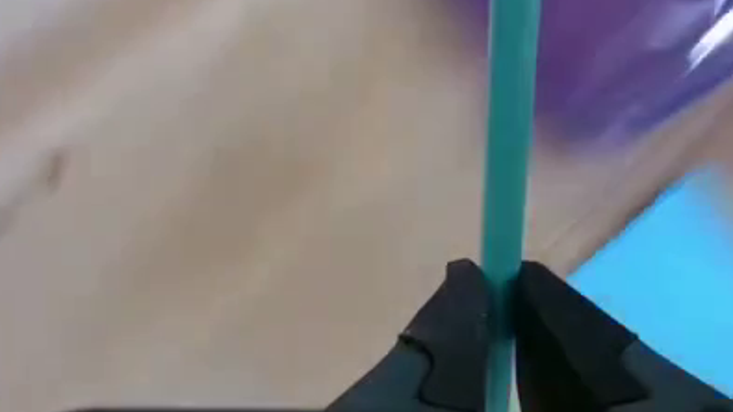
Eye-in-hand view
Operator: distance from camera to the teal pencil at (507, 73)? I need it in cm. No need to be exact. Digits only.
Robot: 8
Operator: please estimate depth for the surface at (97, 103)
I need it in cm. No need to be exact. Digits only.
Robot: 21
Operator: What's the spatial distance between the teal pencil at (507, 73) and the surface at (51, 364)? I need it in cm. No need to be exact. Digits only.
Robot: 19
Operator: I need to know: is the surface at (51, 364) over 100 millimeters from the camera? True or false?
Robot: True.
